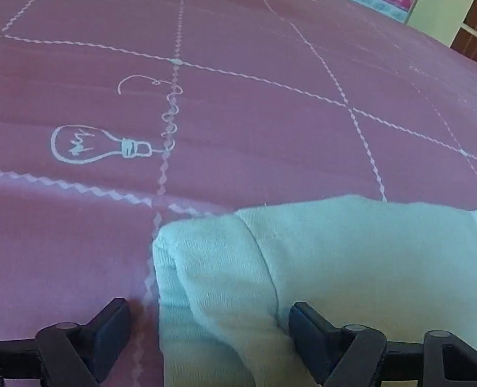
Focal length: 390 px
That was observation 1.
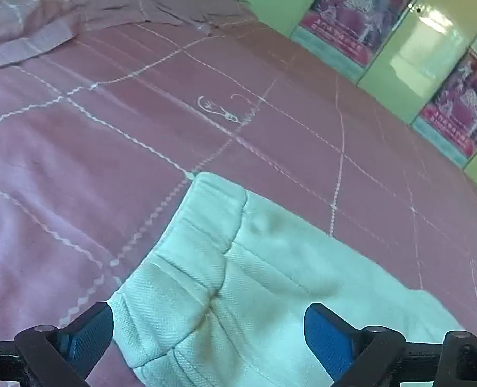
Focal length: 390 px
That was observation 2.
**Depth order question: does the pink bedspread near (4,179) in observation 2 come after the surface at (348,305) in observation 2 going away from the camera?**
No

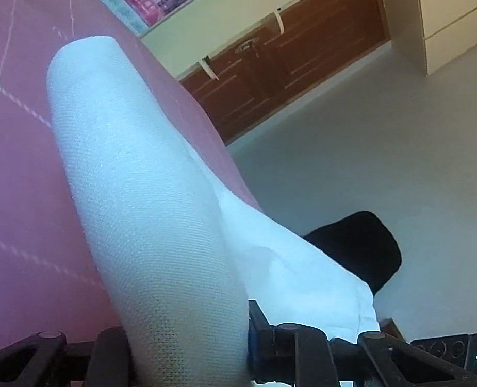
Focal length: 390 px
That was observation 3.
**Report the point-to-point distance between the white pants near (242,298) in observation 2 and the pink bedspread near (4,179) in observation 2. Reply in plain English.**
The distance is about 0.173 m.

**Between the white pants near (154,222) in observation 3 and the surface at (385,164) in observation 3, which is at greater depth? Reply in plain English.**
Probably the surface at (385,164) in observation 3.

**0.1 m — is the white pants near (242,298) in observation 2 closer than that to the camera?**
No

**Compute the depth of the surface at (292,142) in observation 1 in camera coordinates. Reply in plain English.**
Depth: 0.233 m.

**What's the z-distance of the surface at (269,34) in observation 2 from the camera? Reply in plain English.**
Depth: 1.159 m.

